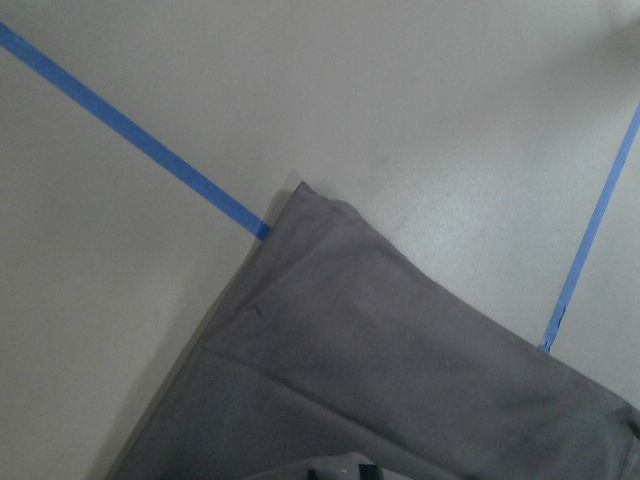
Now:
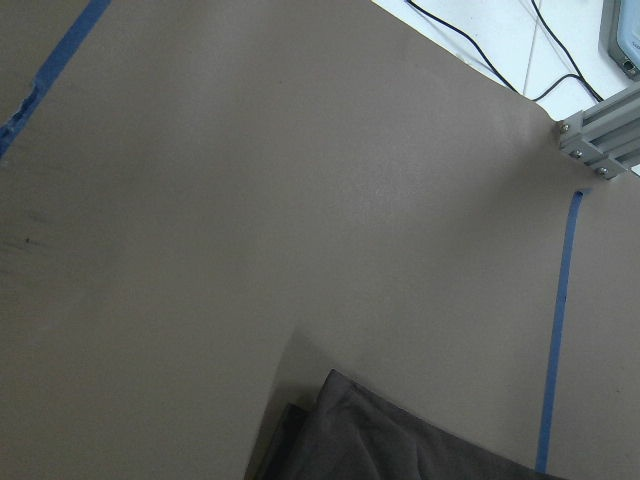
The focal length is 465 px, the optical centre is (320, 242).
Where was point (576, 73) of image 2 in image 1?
out of view
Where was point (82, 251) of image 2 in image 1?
out of view
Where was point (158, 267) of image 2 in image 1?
out of view
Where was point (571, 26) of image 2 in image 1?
out of view
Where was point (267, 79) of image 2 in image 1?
out of view
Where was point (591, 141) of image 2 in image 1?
out of view
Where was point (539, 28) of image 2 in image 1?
out of view
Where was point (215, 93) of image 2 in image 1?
out of view
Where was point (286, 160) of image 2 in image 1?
out of view
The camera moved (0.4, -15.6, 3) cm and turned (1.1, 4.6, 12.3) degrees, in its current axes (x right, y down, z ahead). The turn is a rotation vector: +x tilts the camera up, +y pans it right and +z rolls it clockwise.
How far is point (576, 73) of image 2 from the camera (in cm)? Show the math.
Match in image 1: out of view, so can't triangulate
Estimated depth ≈ 64.4 cm
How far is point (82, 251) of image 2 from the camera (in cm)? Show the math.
Match in image 1: out of view, so can't triangulate
Estimated depth ≈ 25.1 cm
